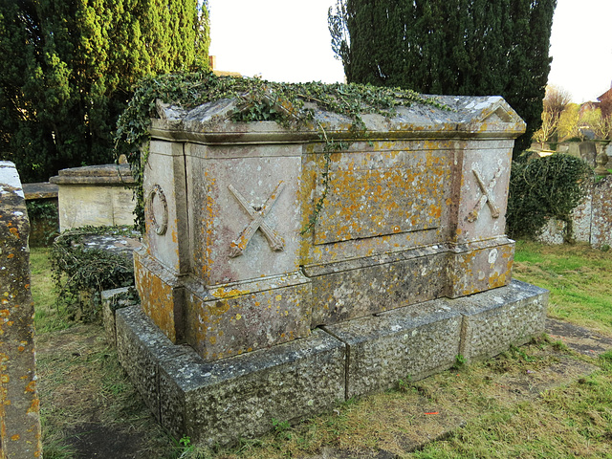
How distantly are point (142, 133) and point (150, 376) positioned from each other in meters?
1.57

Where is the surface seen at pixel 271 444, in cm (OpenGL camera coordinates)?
(-20, -123, -261)

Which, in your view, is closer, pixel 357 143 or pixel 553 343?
pixel 357 143

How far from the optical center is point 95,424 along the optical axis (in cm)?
280

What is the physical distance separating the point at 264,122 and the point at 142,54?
8.17 meters

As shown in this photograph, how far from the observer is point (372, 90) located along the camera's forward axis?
354 cm

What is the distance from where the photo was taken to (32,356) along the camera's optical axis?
1840mm

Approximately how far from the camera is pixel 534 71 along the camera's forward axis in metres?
9.96

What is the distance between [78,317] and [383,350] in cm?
311

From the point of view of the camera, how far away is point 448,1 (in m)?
9.51

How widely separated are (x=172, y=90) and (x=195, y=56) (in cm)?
905

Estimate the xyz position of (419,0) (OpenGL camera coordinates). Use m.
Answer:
(2.45, 4.95, -9.85)

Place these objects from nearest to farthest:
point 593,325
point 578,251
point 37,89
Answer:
1. point 593,325
2. point 578,251
3. point 37,89

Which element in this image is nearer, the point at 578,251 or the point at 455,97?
the point at 455,97

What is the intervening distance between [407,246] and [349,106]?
3.88ft

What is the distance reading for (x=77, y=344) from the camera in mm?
3818

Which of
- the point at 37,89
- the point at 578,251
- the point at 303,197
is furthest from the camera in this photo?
the point at 37,89

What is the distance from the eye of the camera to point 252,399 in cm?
261

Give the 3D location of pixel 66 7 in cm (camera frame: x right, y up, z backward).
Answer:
(-450, 418, -856)

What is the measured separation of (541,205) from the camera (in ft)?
25.1

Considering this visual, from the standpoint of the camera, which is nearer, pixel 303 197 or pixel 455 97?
pixel 303 197

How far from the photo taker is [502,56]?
9680 mm

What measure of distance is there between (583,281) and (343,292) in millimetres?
4271
